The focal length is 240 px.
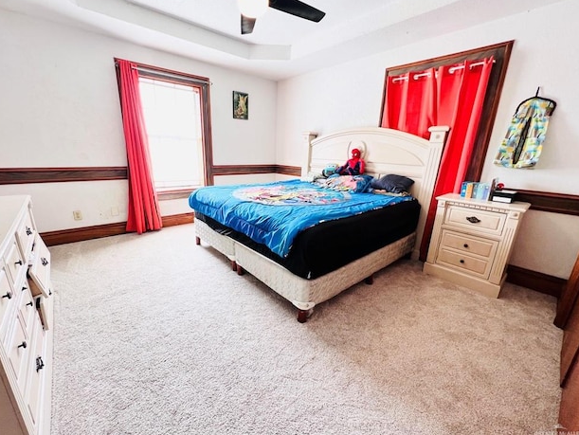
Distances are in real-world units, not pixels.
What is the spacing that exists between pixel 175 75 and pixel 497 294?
4.47 m

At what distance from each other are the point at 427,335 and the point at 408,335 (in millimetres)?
135

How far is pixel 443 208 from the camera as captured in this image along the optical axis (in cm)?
234

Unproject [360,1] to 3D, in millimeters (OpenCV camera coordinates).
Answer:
(679, -2072, 2377)

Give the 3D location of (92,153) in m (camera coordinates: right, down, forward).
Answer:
(-2.42, -0.79, 2.96)

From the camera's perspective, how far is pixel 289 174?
4.69 metres

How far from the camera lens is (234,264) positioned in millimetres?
2385

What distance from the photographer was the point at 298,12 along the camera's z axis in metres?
1.98

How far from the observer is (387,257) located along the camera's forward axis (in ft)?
7.88

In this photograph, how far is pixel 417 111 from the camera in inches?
111

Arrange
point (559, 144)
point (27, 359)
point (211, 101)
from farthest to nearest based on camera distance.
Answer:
point (211, 101), point (559, 144), point (27, 359)

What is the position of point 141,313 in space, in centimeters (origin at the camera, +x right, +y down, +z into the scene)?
(-109, 71, 178)

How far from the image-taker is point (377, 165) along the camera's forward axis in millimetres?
3163

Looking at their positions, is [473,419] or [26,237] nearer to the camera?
[473,419]

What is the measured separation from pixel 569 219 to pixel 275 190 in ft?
8.50

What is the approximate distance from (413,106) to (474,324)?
2.30 m

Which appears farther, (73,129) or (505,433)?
(73,129)

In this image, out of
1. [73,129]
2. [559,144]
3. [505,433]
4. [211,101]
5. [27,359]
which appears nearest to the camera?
[27,359]

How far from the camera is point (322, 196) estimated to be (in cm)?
252

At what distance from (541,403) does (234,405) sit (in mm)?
1517

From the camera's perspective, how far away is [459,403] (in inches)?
48.1

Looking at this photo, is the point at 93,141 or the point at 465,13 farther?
the point at 93,141

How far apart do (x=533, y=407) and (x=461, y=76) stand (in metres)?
2.68
